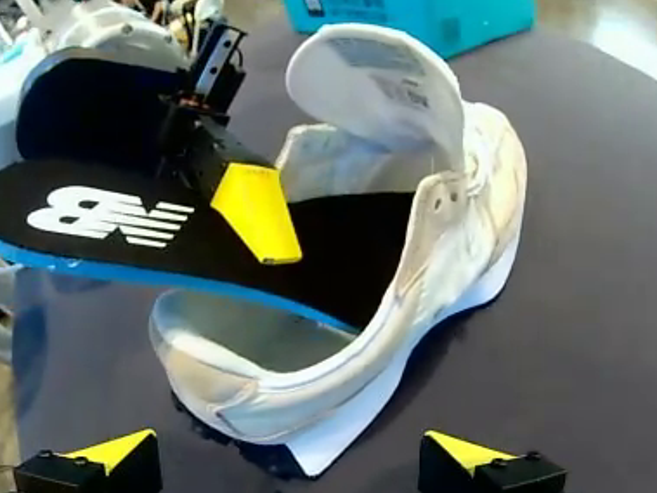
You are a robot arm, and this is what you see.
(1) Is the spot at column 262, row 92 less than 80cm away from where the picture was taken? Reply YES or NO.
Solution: YES.
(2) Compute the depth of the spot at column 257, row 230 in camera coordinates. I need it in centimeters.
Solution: Approx. 13cm.
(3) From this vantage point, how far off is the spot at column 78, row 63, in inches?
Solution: Approx. 5in.
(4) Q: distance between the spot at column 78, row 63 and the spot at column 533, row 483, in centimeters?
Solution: Approx. 22cm.
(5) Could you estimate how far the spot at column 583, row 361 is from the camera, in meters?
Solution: Approx. 0.18m.
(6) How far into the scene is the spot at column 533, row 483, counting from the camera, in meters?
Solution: Approx. 0.06m.
